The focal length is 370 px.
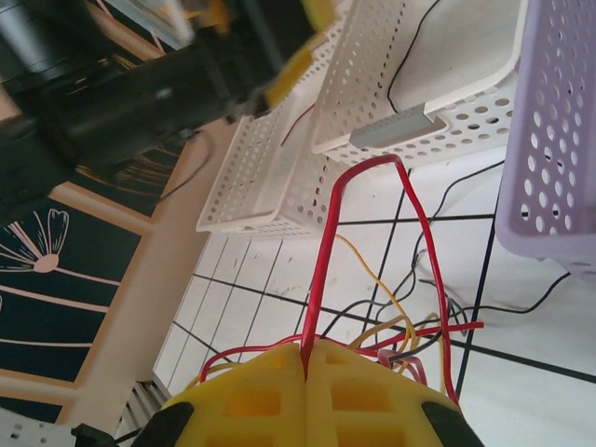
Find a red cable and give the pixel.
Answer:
(319, 270)

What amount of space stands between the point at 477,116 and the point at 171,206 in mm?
687

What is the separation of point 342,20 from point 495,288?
0.434 meters

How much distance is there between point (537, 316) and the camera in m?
0.227

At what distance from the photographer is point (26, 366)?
66.2 cm

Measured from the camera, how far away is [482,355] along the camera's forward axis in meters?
0.243

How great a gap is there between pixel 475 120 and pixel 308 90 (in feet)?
1.459

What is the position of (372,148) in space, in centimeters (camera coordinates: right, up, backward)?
(7.0, 7.4, -34.6)

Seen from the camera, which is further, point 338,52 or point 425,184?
point 338,52

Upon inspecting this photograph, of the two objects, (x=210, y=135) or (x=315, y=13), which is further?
(x=210, y=135)

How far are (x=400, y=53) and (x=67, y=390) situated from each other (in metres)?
0.813

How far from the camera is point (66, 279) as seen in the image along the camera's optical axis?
701 millimetres

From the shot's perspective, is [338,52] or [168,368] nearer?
[338,52]

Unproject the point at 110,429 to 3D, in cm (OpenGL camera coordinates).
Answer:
(-37.6, -40.6, -73.1)

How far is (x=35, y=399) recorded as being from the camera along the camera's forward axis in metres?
0.667

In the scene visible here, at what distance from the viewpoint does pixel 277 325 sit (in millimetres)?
446

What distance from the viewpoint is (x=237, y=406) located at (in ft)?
0.231

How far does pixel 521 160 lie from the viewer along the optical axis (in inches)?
7.58
